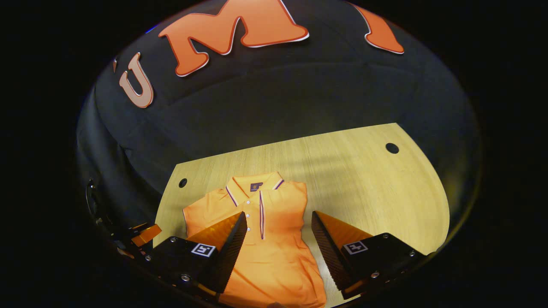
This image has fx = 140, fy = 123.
how much farther the spot at (x=219, y=173) is than the spot at (x=220, y=70) (cm) = 20.5
the spot at (x=242, y=141) range from camera (cm) = 48.9
farther from camera (the spot at (x=245, y=258) vs the spot at (x=171, y=103)) = spot at (x=171, y=103)
range to the spot at (x=294, y=232) (cm) = 25.3
camera depth of the spot at (x=177, y=99) (cm) = 31.3
the spot at (x=220, y=70) to the spot at (x=242, y=141) straight line (cm) = 29.6
